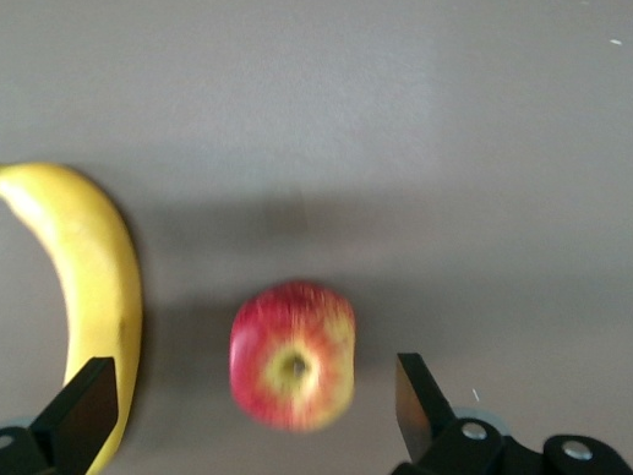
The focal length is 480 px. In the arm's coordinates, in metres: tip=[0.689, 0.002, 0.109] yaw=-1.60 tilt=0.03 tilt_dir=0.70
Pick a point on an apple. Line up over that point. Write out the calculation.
Apple: at (292, 333)
Spot straight below the gripper: (276, 278)
Error right in the image ≈ 0.010 m
Error up in the image ≈ -0.019 m
Image right, in the arm's axes = (cos(yaw), sin(yaw)) = (cos(-1.60), sin(-1.60)) = (-0.029, -1.000)
Image up, in the arm's axes = (-sin(yaw), cos(yaw)) = (1.000, -0.029)
Move = error right * image right + error up * image up = 0.010 * (-0.029, -1.000) + (-0.019) * (1.000, -0.029) = (-0.019, -0.009) m
Target = tip + move = (0.689, 0.002) + (-0.019, -0.009) = (0.670, -0.007) m
Length of the move = sqrt((-0.019)^2 + (-0.009)^2) = 0.021 m
Lined up before moving (within 0.02 m)? 0.021 >= 0.02, so no
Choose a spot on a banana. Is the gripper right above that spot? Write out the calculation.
Banana: at (66, 211)
Spot straight below the gripper: (276, 278)
Error right in the image ≈ -0.115 m
Error up in the image ≈ 0.044 m
Image right, in the arm's axes = (cos(yaw), sin(yaw)) = (cos(-1.60), sin(-1.60)) = (-0.029, -1.000)
Image up, in the arm's axes = (-sin(yaw), cos(yaw)) = (1.000, -0.029)
Move = error right * image right + error up * image up = -0.115 * (-0.029, -1.000) + 0.044 * (1.000, -0.029) = (0.047, 0.114) m
Target = tip + move = (0.689, 0.002) + (0.047, 0.114) = (0.736, 0.116) m
Length of the move = sqrt(0.047^2 + 0.114^2) = 0.123 m
Lined up (within 0.02 m)? 0.123 >= 0.02, so no
